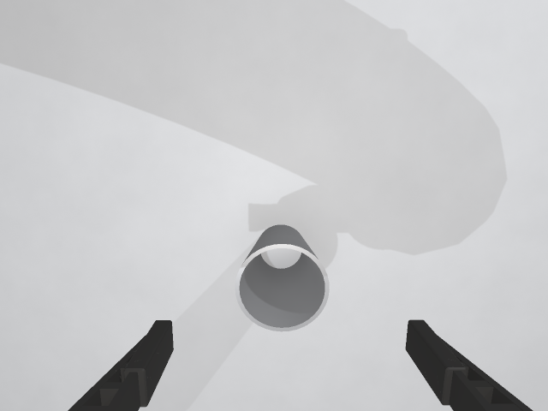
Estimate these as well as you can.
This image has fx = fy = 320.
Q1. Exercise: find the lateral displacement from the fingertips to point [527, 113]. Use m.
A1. 0.218 right

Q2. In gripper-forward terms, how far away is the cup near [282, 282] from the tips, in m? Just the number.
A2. 0.134

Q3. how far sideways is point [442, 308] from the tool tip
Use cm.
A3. 16.3 right

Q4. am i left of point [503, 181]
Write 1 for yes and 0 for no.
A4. 1

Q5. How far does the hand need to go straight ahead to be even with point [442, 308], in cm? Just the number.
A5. 15.8

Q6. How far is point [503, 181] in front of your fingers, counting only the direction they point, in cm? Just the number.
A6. 15.6

